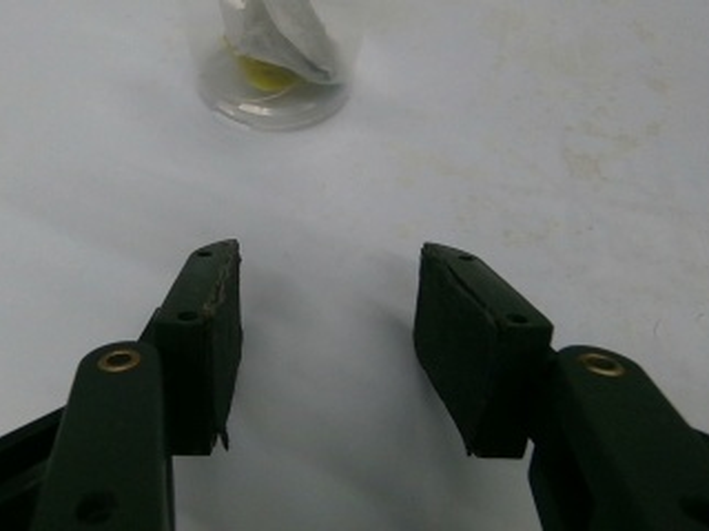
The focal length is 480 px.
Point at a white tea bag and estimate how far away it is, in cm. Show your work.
Location: (275, 32)
Edge pixels: (229, 42), (331, 42)
Span in pixels = 331 - 229 = 102 px
Physical span: about 2.8 cm
Depth = focal length * physical span / span in pixels = 480 * 2.8 / 102 = 13.2 cm
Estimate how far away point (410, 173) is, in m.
0.135
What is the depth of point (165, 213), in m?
0.126
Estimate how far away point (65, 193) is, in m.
0.129
